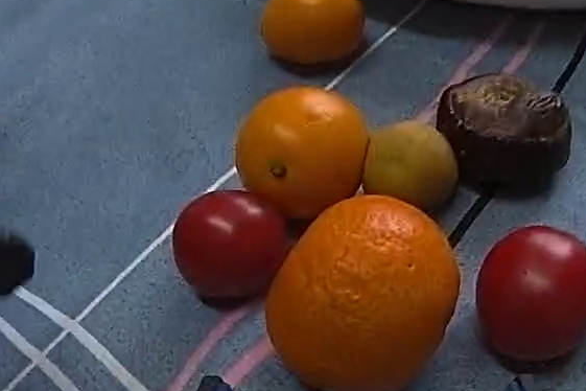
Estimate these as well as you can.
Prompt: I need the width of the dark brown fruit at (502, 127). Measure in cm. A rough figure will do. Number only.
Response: 4

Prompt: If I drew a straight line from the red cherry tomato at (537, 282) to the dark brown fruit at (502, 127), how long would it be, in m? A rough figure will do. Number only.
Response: 0.06

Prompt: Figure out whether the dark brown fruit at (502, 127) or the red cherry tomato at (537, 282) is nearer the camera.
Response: red cherry tomato

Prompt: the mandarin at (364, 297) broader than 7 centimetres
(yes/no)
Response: no

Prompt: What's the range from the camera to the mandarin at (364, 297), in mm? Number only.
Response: 125

